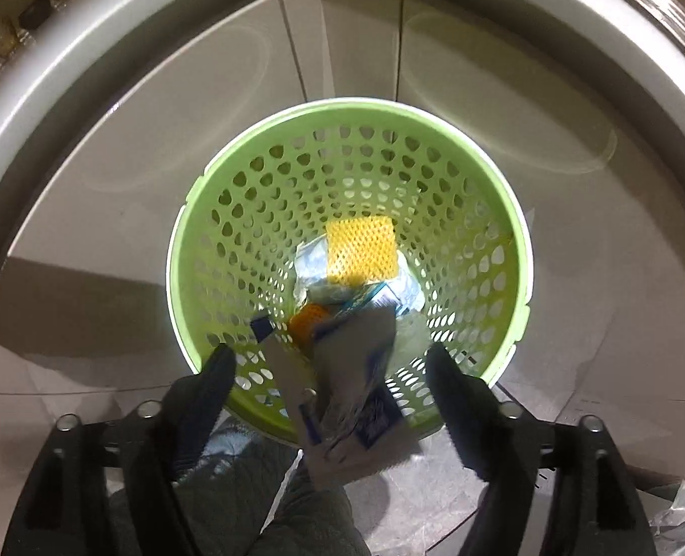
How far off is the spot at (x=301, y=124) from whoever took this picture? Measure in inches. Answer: 9.3 in
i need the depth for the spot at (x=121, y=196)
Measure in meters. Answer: 0.178 m
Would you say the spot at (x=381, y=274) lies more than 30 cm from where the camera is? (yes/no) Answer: Yes
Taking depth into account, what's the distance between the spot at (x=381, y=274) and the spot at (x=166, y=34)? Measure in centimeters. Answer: 35.6 cm
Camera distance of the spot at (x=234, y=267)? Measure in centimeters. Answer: 28.7 cm
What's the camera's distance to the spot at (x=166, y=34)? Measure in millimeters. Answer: 117 mm
